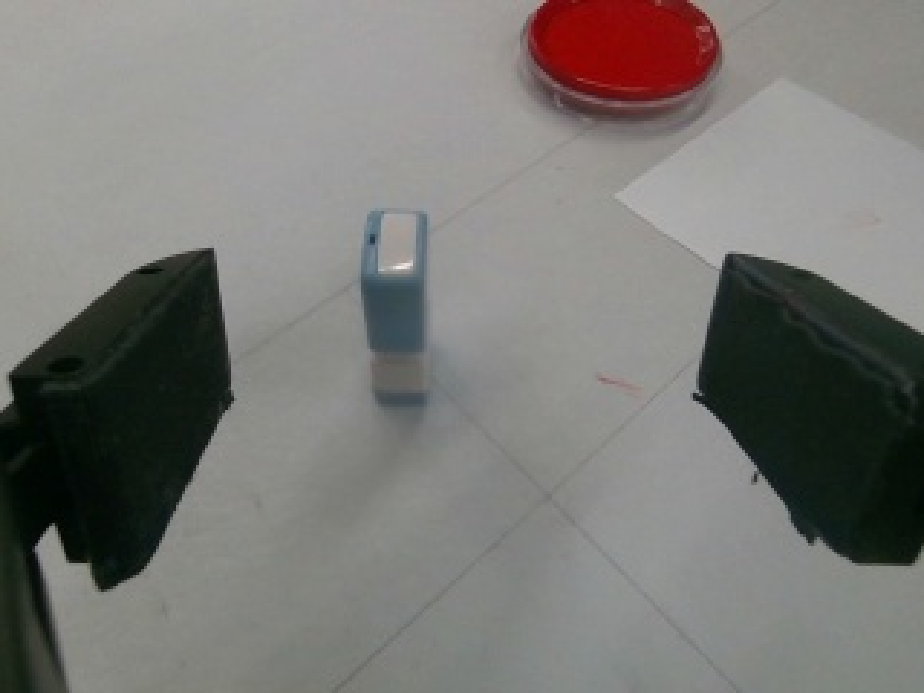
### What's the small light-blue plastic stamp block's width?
14mm

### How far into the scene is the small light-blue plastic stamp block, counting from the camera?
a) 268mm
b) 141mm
b

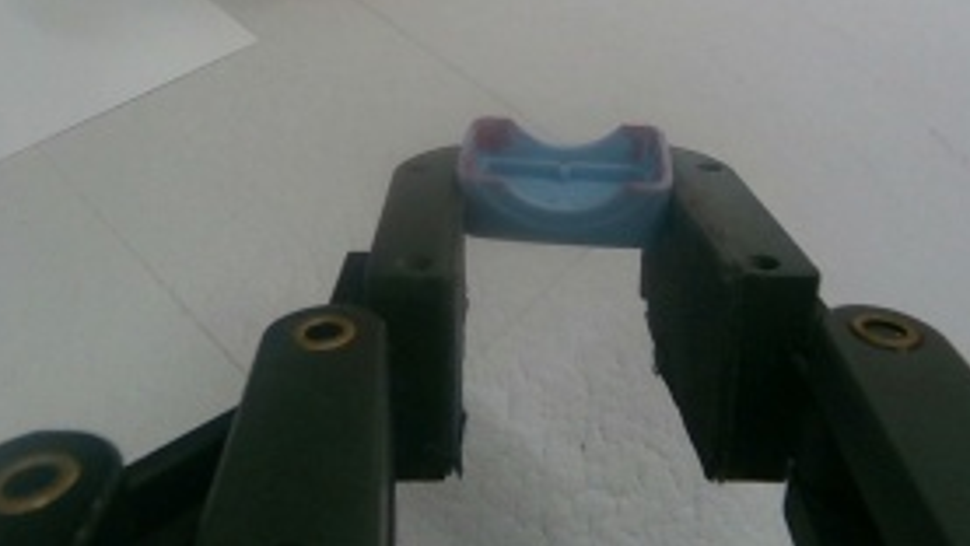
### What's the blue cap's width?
11mm

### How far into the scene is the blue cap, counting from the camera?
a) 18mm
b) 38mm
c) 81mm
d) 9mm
c

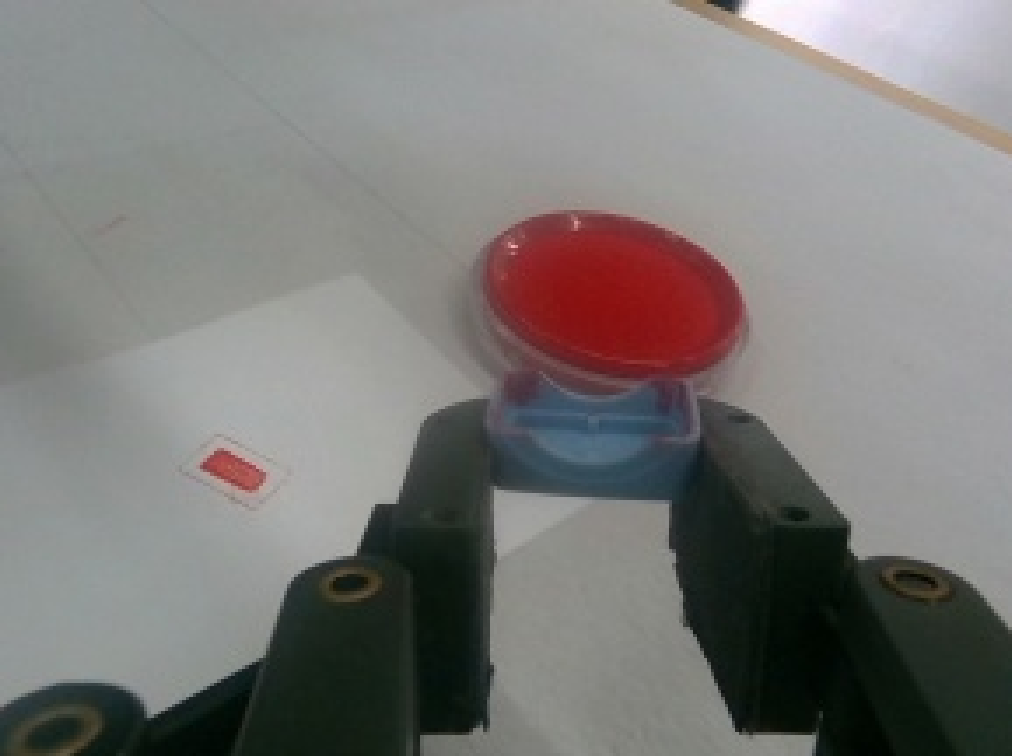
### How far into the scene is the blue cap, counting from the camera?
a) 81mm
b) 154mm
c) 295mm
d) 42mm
a

